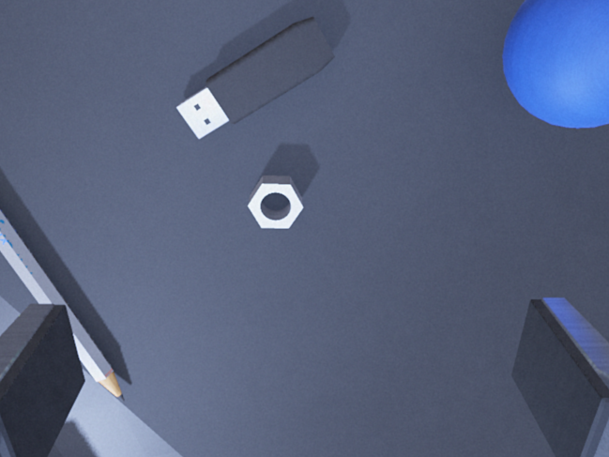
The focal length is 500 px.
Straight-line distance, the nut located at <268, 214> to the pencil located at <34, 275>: 8.7 centimetres.
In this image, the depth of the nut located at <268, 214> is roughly 17.5 centimetres.
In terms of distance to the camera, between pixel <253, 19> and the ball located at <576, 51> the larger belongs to pixel <253, 19>.
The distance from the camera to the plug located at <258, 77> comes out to 15.1 centimetres.
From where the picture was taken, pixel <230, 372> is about 21.3 centimetres away.
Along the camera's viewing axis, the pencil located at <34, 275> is 17.9 centimetres out.
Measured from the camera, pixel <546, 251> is 19.2 centimetres away.
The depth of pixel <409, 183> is 17.7 centimetres.
